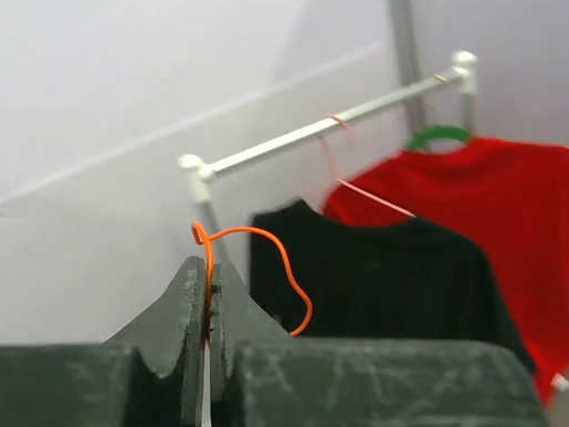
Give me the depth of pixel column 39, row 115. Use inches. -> 25.5
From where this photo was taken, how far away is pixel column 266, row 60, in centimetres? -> 85.3
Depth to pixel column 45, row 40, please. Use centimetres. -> 63.2
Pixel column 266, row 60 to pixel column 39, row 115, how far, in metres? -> 0.403
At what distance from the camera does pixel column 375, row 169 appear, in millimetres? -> 855
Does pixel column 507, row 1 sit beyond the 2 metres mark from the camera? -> No
